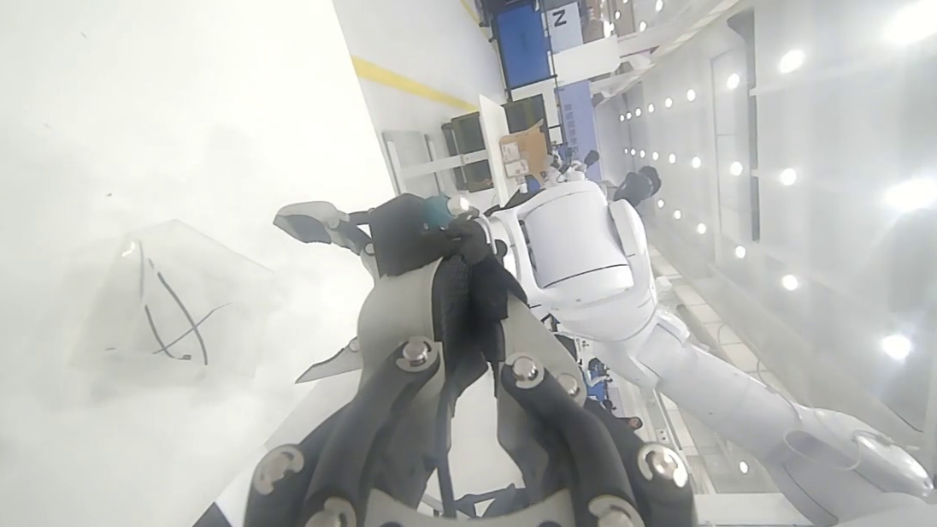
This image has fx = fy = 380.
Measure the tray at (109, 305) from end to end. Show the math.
True span ≈ 12.2 cm
Opposite edges: (153, 386), (213, 239)
Apparent span = √((213 - 153)² + (386 - 239)²) = 159 px
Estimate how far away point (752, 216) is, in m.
5.527
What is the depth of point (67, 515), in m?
0.214
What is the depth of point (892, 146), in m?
3.817
